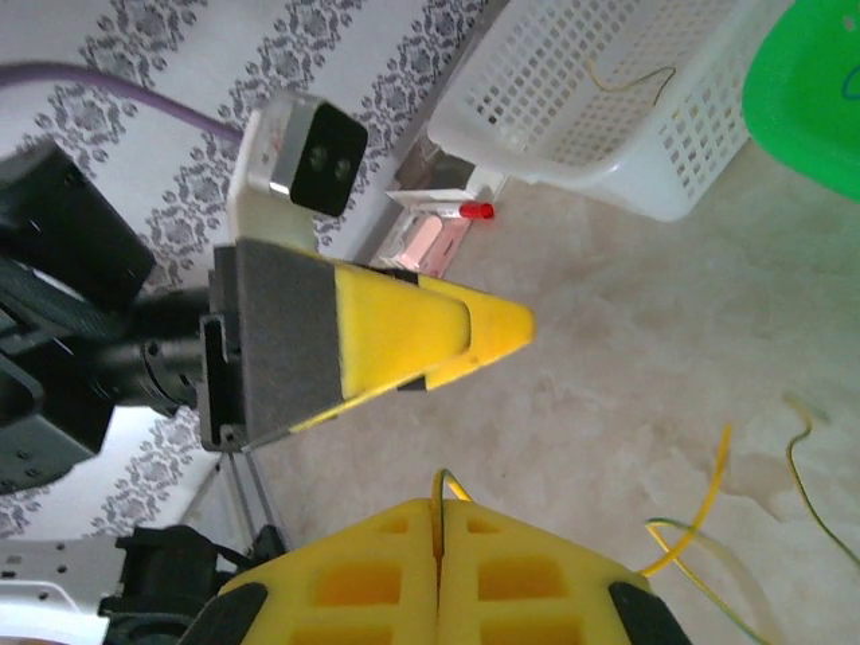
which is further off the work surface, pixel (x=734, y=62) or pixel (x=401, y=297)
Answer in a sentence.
Of pixel (x=734, y=62) and pixel (x=401, y=297), pixel (x=401, y=297) is higher.
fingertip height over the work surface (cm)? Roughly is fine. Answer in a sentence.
To bring its tips level with the work surface, the hand must descend 22 cm.
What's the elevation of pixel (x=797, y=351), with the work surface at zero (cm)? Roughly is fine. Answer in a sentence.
Measured up from the work surface, pixel (x=797, y=351) is at 0 cm.
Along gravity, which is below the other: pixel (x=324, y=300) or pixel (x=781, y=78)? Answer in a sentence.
Of pixel (x=324, y=300) and pixel (x=781, y=78), pixel (x=781, y=78) is lower.
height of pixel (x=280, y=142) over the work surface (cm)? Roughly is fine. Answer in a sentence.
Pixel (x=280, y=142) is 25 cm above the work surface.
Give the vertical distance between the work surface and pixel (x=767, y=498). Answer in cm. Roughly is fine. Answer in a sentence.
Relative to the work surface, the height of pixel (x=767, y=498) is 0 cm.
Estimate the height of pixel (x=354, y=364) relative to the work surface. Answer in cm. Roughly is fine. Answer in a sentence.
Pixel (x=354, y=364) is 22 cm above the work surface.
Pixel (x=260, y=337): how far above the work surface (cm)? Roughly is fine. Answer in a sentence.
Pixel (x=260, y=337) is 24 cm above the work surface.
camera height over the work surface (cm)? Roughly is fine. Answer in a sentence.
The lens's height over the work surface is 28 cm.
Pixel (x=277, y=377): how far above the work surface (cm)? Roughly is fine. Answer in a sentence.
Relative to the work surface, the height of pixel (x=277, y=377) is 23 cm.
